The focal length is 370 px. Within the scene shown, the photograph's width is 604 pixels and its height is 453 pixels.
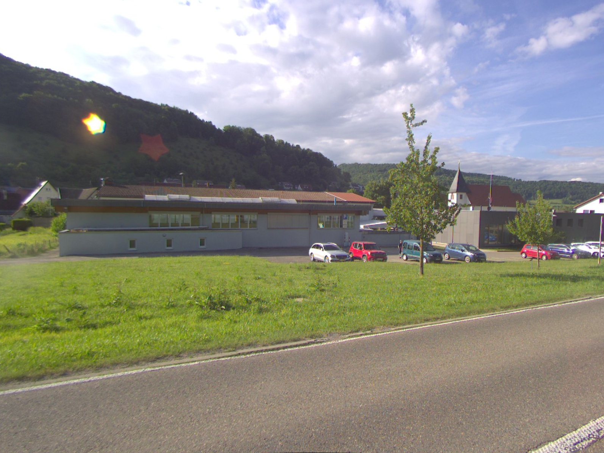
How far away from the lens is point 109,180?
5843 centimetres

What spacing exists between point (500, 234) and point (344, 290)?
161 ft

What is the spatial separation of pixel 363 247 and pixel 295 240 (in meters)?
15.0

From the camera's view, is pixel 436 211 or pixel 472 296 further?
pixel 436 211

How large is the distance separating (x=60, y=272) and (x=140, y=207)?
73.2 ft

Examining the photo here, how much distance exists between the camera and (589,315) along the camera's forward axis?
640cm

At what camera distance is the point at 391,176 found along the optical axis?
16.6m

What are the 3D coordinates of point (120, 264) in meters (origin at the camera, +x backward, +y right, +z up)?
(-20.21, -9.63, -1.93)

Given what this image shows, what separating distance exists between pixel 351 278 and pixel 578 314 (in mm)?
7806

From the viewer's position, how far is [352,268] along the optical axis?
756 inches

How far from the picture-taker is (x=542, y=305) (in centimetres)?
730

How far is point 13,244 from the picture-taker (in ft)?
115

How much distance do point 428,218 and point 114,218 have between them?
30685 mm

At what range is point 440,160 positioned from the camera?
633 inches

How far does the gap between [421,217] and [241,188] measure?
164ft

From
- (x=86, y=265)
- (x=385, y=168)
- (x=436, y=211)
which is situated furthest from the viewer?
(x=86, y=265)

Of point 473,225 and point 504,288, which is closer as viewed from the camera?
point 504,288

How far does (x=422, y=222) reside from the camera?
16463mm

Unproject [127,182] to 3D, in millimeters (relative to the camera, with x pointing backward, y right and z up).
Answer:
(-59565, -27325, 6675)

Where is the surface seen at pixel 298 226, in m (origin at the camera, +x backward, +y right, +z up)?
(-42.96, -0.35, 0.04)

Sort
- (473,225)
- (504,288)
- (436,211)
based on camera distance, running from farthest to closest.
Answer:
(473,225) → (436,211) → (504,288)

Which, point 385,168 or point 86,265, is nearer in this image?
point 385,168

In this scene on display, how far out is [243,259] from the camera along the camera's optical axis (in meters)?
23.9
